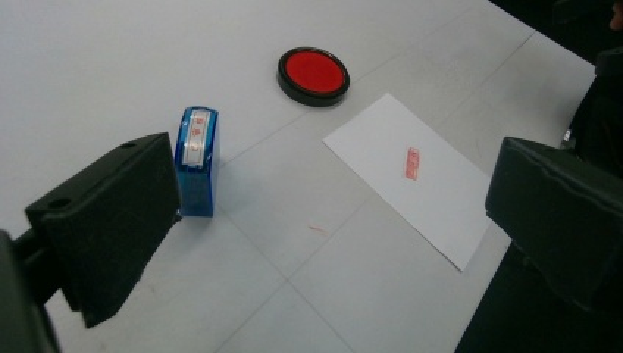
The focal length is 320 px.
Length of the white paper sheet?
(a) 14.8 cm
(b) 51.5 cm
(c) 96.0 cm
(d) 27.6 cm
=> (a)
Compare the depth of the small blue box and the white paper sheet. Which is farther?
(a) the small blue box
(b) the white paper sheet
=> (b)
how far apart the small blue box near (197, 150) and the white paper sheet near (438, 200)
(a) 37.0 cm
(b) 19.6 cm
(c) 70.0 cm
=> (b)
